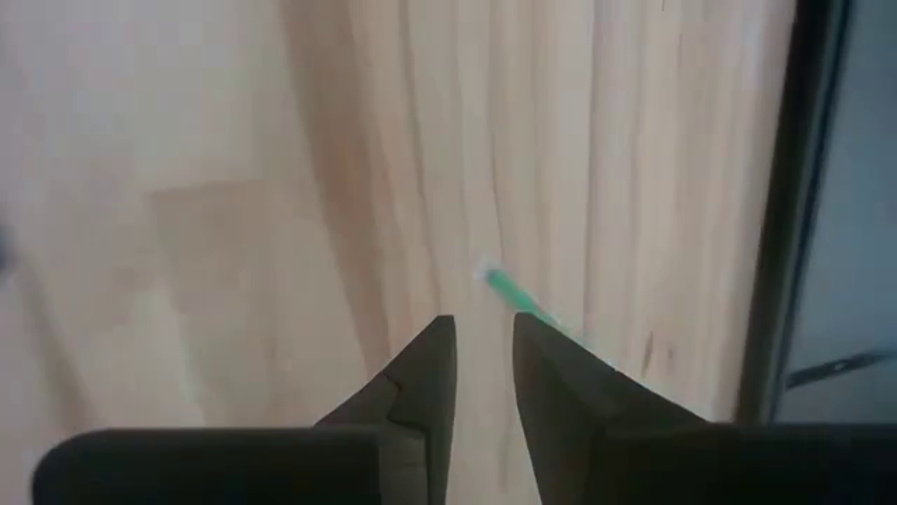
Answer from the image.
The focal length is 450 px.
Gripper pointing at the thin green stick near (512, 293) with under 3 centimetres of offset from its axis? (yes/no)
no
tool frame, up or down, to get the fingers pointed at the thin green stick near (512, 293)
down
